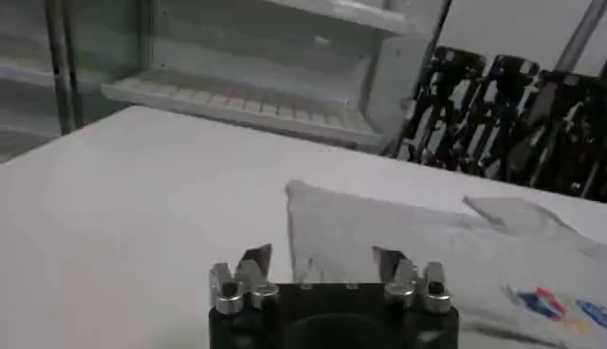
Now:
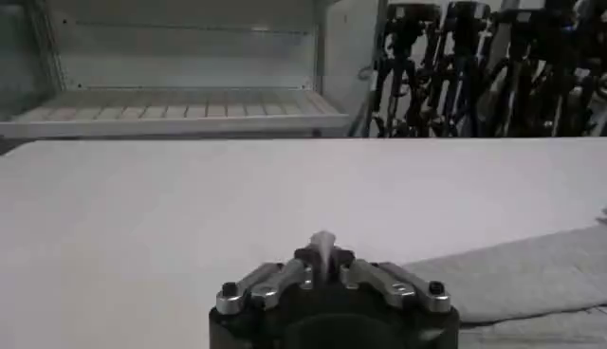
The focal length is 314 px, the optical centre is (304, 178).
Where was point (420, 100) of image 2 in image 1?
[453, 137]
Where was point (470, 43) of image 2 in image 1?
[514, 94]
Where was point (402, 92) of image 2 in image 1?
[437, 127]
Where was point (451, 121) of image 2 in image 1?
[480, 163]
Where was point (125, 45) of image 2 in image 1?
[207, 39]
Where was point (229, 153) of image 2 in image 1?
[277, 144]
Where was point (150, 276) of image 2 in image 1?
[214, 209]
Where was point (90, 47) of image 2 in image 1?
[179, 36]
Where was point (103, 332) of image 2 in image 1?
[185, 230]
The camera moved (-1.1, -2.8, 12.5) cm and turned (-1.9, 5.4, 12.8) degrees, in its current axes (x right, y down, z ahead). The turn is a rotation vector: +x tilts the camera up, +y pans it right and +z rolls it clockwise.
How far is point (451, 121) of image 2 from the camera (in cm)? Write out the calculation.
In image 1: (480, 163)
Lens distortion: small
Corrected for the turn = (480, 163) rotated by (1.9, -5.4, -12.8) degrees = (435, 120)
Disparity in x = 435 - 451 = -16 px
Pixels from centre = 435 - 304 = 131 px
Depth = (focal length · move right - pixels from centre · move ahead) / disparity = (314 · (-1.1) - 131 · 12.5) / (-16) = (-345.4 - 1637.5) / (-16) = -1982.9 / (-16) = 123.9 cm
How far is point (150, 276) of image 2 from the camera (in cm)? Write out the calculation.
In image 1: (214, 209)
Lens distortion: small
Corrected for the turn = (214, 209) rotated by (1.9, -5.4, -12.8) degrees = (190, 222)
Disparity in y = 222 - 276 = -54 px
Pixels from centre = 222 - 178 = 44 px
Depth = (focal length · move down - pixels from centre · move ahead) / disparity = (314 · (-2.8) - 44 · 12.5) / (-54) = (-879.2 - 550) / (-54) = -1429.2 / (-54) = 26.5 cm
